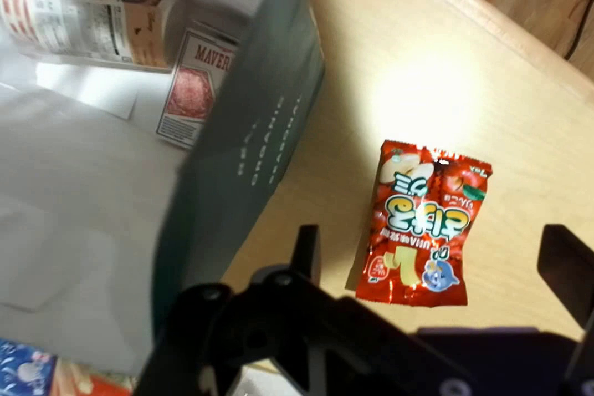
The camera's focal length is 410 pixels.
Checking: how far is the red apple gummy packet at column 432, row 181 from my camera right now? 35.7 cm.
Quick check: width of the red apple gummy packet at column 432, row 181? 8.8 cm.
